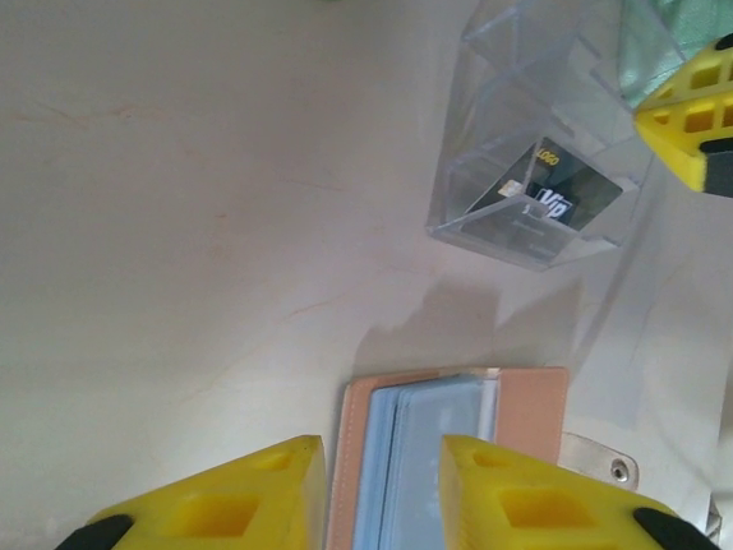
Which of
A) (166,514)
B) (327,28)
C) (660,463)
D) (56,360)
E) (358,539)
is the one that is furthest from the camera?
(660,463)

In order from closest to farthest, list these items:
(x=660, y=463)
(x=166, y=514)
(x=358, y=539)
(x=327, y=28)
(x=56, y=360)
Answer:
1. (x=166, y=514)
2. (x=56, y=360)
3. (x=327, y=28)
4. (x=358, y=539)
5. (x=660, y=463)

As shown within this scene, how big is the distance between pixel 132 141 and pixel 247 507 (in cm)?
11.5

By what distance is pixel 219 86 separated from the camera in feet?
0.53

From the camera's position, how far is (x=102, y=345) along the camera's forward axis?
14.6cm

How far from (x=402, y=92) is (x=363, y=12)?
0.04 metres

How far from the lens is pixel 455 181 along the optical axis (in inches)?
9.41

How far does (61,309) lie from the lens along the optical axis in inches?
5.42

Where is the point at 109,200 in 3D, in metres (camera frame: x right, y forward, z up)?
(-0.073, 0.143, 0.021)

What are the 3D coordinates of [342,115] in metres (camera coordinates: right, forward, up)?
(-0.009, 0.193, 0.061)

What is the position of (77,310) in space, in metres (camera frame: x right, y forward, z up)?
(-0.081, 0.140, -0.010)

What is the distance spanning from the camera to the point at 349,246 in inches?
7.93

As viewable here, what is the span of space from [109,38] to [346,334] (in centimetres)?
12.9

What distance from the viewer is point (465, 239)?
0.25 m

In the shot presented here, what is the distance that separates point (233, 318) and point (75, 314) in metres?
0.05

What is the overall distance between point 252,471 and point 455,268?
183 mm

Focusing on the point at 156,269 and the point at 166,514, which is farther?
the point at 156,269

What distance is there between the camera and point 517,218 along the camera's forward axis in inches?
9.38

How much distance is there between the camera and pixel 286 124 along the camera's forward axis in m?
0.18

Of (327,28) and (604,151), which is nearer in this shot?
(327,28)

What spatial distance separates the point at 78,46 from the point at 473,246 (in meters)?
0.18

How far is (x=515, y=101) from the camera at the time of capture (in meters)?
0.27

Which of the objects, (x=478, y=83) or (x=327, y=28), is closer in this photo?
(x=327, y=28)
